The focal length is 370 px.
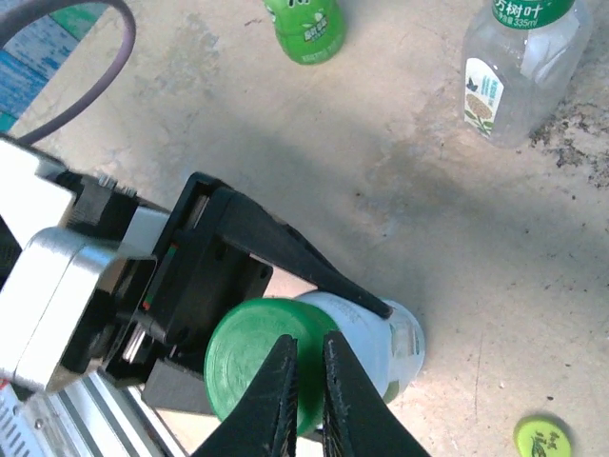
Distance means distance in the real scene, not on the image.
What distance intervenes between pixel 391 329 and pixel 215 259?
8.3 cm

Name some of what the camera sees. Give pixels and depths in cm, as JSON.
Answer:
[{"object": "dark green cap", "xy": [249, 360], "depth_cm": 10.6}]

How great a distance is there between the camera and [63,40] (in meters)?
0.579

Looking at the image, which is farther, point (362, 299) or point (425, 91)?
point (425, 91)

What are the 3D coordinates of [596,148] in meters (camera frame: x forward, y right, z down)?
(0.276, 0.218, -0.059)

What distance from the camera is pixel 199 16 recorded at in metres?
0.469

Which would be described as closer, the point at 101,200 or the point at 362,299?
the point at 101,200

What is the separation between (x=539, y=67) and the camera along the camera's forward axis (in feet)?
0.710

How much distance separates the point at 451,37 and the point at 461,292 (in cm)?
23.4

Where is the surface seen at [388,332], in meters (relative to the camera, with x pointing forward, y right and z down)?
(0.154, 0.035, 0.044)

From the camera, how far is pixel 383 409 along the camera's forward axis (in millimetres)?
59

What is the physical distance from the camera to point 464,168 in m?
0.304

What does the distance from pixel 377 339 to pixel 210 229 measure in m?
0.081

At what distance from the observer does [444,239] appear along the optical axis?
294 mm

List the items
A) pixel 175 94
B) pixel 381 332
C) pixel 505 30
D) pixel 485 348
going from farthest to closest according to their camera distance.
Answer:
pixel 175 94, pixel 485 348, pixel 505 30, pixel 381 332

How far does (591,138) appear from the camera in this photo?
27.9 centimetres

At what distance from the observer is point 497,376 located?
25.7 centimetres

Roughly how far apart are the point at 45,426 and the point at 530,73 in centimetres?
51.1
